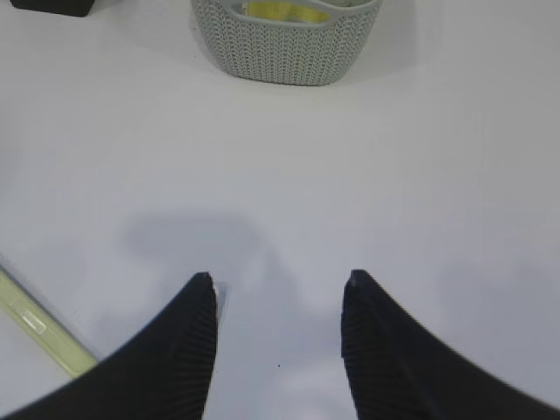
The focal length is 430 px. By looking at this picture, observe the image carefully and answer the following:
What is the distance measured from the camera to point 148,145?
1.138 ft

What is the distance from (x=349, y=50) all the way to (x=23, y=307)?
29.2cm

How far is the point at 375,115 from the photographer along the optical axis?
0.37 meters

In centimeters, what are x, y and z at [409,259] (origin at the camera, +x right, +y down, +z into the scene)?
(9.1, 4.7, 30.9)

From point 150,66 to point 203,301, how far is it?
33.6 cm

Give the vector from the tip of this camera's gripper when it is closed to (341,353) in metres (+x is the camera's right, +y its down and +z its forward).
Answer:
(0.039, 0.076, 0.154)

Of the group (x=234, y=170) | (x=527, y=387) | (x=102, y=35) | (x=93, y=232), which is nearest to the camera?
(x=527, y=387)

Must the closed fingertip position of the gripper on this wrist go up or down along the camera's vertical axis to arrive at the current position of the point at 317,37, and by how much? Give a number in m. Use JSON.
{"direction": "up", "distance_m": 0.141}

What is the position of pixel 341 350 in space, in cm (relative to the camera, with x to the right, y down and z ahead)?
(3.8, 10.1, 27.6)

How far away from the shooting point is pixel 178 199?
324mm

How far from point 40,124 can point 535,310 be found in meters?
0.40

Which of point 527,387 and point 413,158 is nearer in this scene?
point 527,387

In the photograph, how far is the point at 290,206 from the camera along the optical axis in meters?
0.33

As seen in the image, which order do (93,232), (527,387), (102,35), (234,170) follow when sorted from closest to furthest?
(527,387) → (93,232) → (234,170) → (102,35)

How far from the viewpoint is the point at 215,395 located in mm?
263

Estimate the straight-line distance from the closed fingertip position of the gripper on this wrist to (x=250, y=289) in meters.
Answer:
0.18

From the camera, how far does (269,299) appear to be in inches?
11.46

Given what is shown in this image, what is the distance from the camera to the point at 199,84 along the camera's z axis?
38.0cm

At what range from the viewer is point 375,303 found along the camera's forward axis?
9.7 cm

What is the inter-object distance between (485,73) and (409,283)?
0.22 meters

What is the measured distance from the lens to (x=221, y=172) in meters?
0.34

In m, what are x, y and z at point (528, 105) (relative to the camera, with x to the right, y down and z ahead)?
(0.218, -0.078, 0.382)

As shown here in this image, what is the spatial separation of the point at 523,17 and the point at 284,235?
1.124 ft

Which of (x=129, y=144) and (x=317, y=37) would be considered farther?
(x=129, y=144)

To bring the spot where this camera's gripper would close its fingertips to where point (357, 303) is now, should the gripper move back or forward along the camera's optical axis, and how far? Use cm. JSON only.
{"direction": "back", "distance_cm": 2.0}

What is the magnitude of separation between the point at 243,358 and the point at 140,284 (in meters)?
0.09

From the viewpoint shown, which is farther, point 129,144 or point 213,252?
point 129,144
